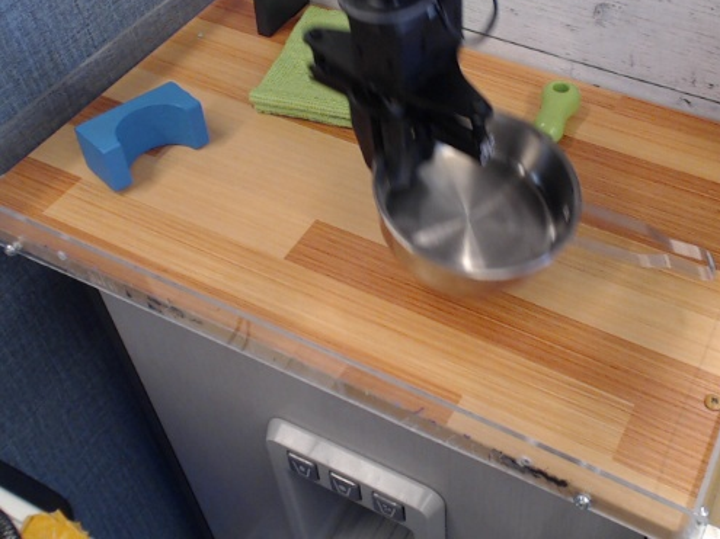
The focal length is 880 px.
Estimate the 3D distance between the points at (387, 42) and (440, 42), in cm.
3.2
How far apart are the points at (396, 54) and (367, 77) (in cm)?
2.9
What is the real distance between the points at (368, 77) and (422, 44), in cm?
3.0
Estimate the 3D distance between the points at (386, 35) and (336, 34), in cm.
5.7
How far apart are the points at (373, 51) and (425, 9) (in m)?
0.033
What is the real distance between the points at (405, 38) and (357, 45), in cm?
2.7
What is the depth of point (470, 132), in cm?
39.1
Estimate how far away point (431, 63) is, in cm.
38.8
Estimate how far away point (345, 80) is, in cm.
41.6
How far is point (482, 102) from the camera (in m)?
0.377
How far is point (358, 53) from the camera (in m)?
0.381
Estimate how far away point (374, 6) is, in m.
0.350
